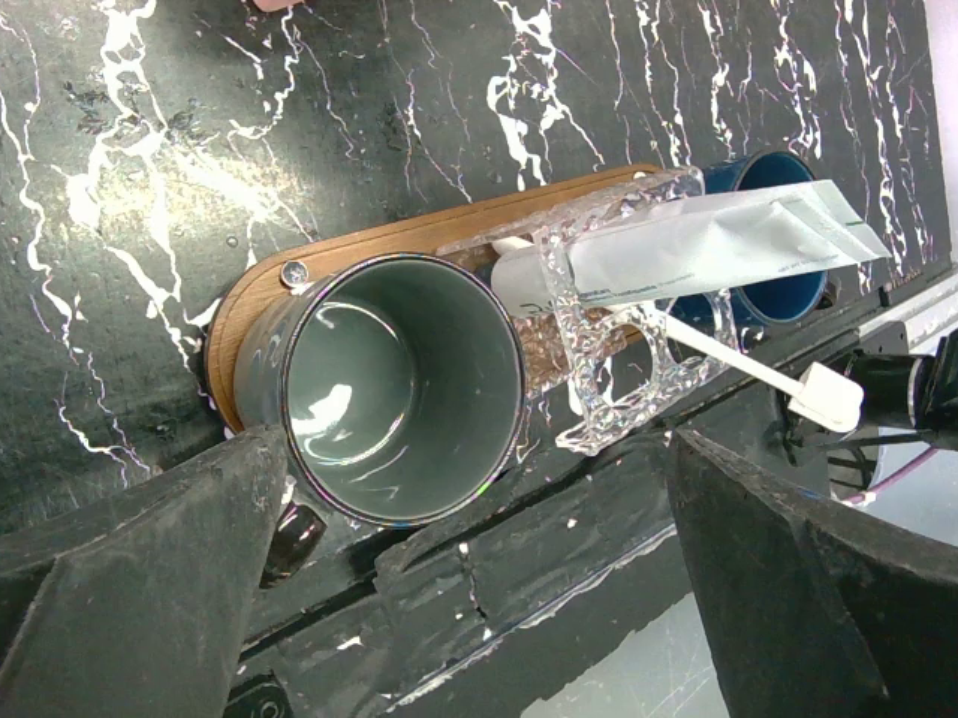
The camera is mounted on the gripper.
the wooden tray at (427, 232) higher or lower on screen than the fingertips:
Higher
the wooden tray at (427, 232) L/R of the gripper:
Left
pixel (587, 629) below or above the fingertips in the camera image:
Below
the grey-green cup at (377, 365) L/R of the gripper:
Left
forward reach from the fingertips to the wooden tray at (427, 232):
6.5 in
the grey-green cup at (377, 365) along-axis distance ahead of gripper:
4.1 in
